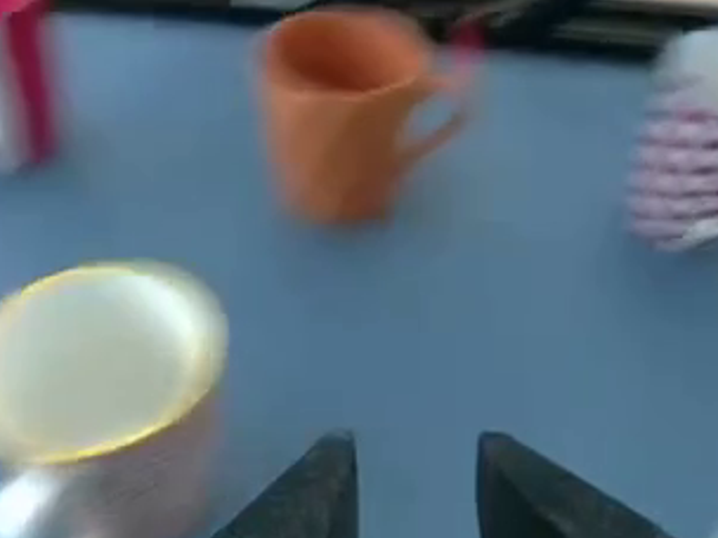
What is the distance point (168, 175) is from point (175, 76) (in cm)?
11.4

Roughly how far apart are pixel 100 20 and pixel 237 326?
1.122 ft

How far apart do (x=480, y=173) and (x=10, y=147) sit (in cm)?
29.5

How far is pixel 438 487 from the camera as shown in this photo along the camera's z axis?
1.153 ft

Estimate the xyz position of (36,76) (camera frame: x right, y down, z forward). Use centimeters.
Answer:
(-18.8, -11.2, 45.2)

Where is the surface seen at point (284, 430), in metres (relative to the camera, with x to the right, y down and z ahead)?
(-0.036, 0.079, 0.368)

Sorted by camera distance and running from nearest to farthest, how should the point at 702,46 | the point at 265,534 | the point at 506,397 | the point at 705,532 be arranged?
the point at 265,534 → the point at 705,532 → the point at 506,397 → the point at 702,46

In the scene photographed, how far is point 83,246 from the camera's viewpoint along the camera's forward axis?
44.7cm

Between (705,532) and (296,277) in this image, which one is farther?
(296,277)

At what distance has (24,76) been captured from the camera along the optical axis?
445 mm

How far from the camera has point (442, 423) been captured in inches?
14.80

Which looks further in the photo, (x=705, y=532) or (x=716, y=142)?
(x=716, y=142)

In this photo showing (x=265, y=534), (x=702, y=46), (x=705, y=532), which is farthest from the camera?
(x=702, y=46)

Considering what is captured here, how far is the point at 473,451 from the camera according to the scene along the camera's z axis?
366mm

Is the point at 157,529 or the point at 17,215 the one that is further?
the point at 17,215

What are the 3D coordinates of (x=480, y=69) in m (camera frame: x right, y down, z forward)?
(0.092, -0.151, 0.599)

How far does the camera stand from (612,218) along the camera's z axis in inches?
19.32

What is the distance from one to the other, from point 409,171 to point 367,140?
3.60 inches

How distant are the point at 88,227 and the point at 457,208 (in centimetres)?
22.6

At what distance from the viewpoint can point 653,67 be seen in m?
0.615

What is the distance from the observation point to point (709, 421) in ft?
1.265

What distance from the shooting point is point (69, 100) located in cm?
54.6

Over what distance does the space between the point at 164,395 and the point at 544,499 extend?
0.215 meters
